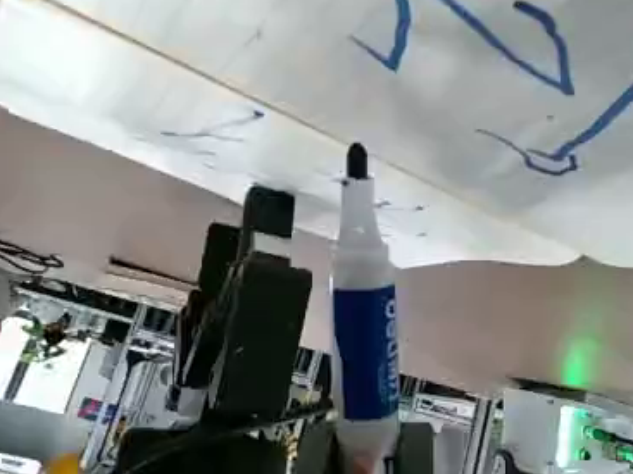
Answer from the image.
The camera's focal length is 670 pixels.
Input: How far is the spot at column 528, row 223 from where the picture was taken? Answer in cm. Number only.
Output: 23.1
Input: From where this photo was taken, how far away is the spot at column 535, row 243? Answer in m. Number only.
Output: 0.251
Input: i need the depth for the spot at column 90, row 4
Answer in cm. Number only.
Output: 17.7
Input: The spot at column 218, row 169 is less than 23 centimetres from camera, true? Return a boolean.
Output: False
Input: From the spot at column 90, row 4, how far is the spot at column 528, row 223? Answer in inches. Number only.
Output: 6.0
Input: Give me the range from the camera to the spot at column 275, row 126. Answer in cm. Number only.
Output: 21.3
